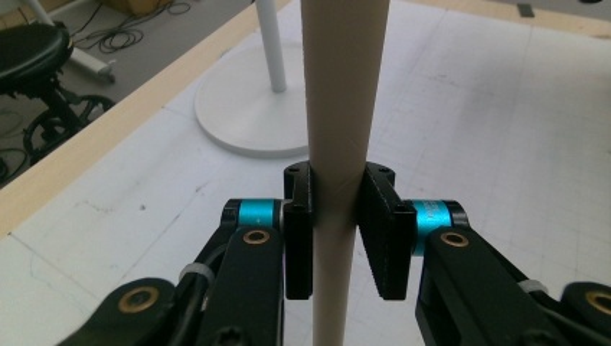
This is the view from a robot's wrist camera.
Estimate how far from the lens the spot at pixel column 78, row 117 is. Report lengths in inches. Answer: 44.8 inches
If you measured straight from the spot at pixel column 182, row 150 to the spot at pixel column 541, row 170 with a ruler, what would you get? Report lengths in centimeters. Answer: 37.5 centimeters
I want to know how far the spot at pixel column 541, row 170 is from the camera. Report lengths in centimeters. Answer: 30.9 centimeters
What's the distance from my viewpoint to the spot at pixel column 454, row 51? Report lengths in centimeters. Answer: 44.2 centimeters
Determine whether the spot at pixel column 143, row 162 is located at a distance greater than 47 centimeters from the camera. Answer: no
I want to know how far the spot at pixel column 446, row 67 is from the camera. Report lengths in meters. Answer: 0.419 meters
